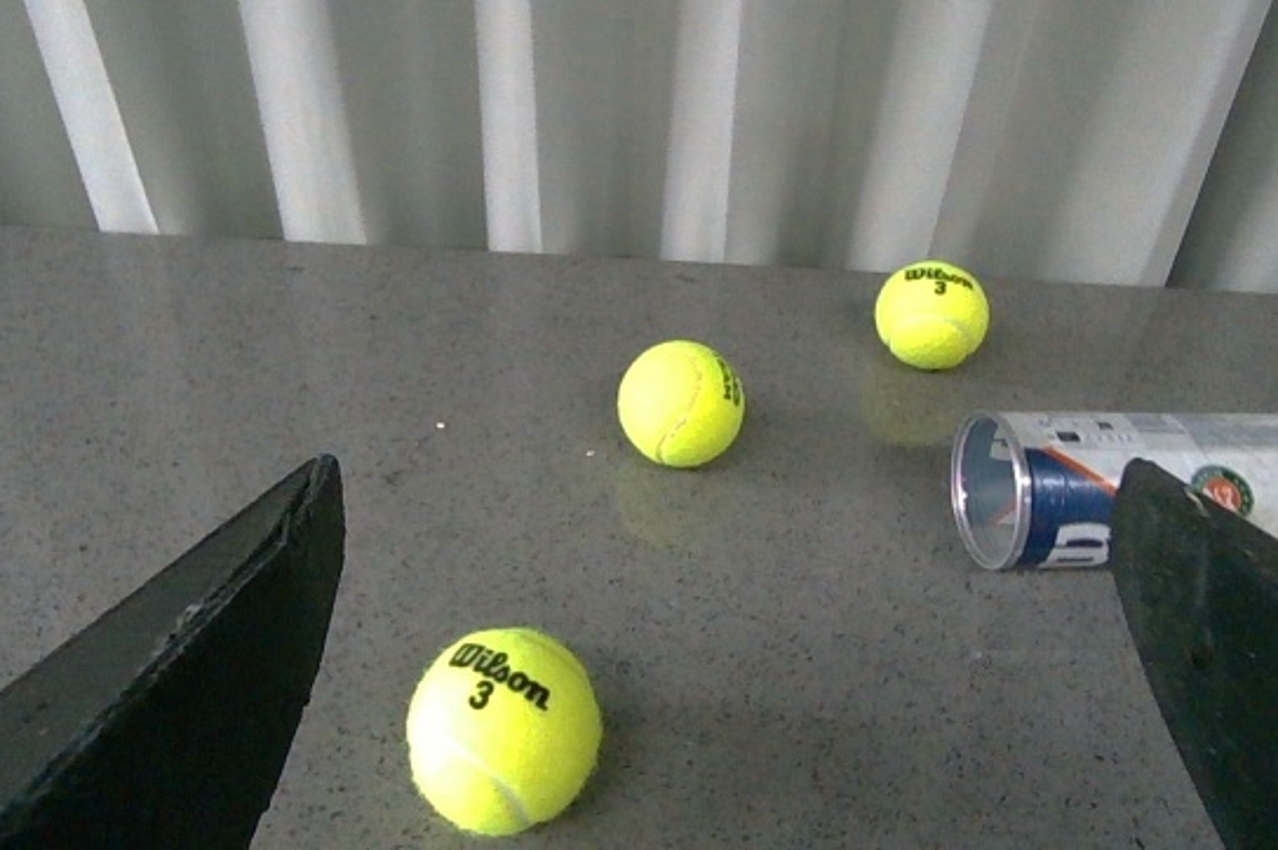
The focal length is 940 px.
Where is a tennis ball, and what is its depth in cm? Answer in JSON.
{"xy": [506, 726], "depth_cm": 30.7}
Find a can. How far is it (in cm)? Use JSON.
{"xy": [1034, 473], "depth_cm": 42.1}
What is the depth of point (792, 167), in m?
0.682
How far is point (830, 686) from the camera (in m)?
0.393
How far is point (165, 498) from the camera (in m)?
0.464
